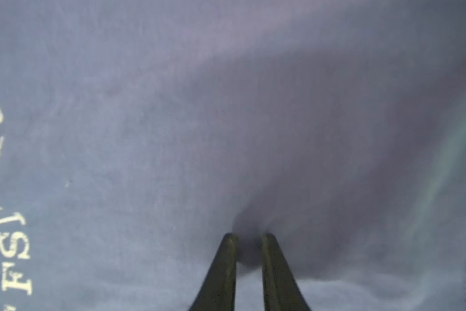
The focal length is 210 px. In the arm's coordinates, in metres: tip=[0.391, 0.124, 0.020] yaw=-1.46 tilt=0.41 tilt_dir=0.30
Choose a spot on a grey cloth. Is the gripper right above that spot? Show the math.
Grey cloth: pixel (311, 95)
Spot straight below the gripper: (248, 237)
Error right in the image ≈ 0.028 m
Error up in the image ≈ 0.064 m
Image right, in the arm's axes = (cos(yaw), sin(yaw)) = (cos(-1.46), sin(-1.46)) = (0.111, -0.994)
Image up, in the arm's axes = (-sin(yaw), cos(yaw)) = (0.994, 0.111)
Move = error right · image right + error up · image up = 0.028 · (0.111, -0.994) + 0.064 · (0.994, 0.111) = (0.067, -0.021) m
Goal = tip + move = (0.391, 0.124) + (0.067, -0.021) = (0.458, 0.103) m
Distance to move = √(0.067² + (-0.021)²) = 0.070 m
Lined up (within 0.02 m)? 0.070 ≥ 0.02, so no
